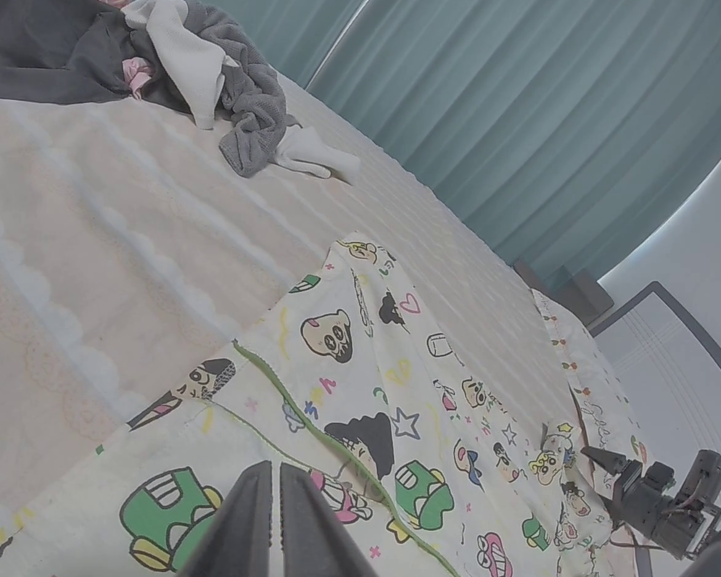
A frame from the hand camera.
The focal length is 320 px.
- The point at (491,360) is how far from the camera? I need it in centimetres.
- 46.2 centimetres or so.
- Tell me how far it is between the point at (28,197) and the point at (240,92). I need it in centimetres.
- About 34.6 centimetres, straight-line.
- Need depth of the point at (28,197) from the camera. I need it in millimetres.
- Estimated at 128 millimetres.
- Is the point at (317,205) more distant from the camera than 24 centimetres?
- yes
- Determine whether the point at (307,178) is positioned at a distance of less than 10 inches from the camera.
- no
